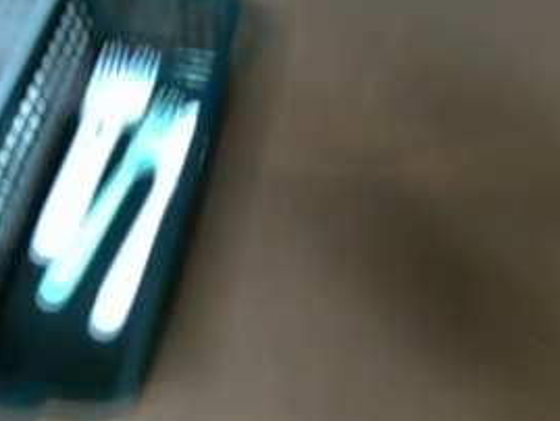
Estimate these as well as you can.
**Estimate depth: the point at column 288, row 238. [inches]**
18.3 in

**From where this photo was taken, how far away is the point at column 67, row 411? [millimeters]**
416 mm

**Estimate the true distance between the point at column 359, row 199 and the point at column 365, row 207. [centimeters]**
0.8 cm

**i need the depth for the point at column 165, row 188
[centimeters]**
46.8 cm

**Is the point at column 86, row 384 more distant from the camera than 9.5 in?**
Yes

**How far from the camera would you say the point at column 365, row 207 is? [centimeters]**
47.3 cm

